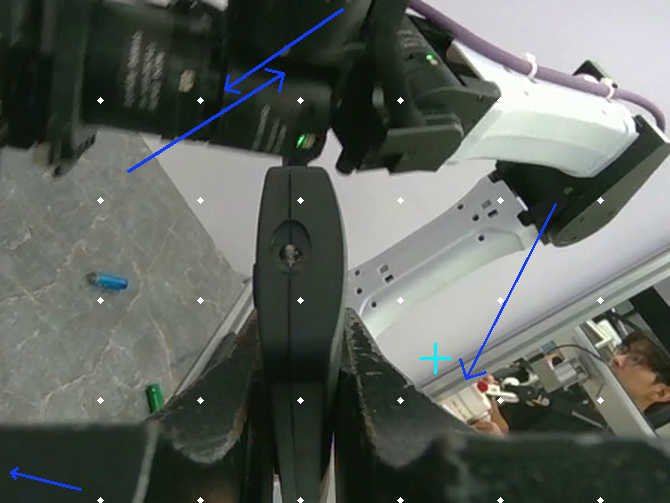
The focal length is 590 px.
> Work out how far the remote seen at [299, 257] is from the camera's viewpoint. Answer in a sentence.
The camera is 3.6 inches from the remote seen at [299, 257].
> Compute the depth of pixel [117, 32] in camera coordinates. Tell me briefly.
About 9.0 inches from the camera.
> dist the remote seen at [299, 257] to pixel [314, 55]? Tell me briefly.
About 6.3 inches, straight-line.
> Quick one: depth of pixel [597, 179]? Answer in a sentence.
It's roughly 17.2 inches from the lens.
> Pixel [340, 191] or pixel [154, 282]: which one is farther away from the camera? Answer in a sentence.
That would be pixel [340, 191].
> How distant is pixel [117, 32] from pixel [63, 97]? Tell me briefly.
About 1.4 inches apart.
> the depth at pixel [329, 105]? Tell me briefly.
About 10.1 inches from the camera.
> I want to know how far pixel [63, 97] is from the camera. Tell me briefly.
Depth: 8.6 inches.
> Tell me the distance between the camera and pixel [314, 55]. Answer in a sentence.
The depth is 9.1 inches.
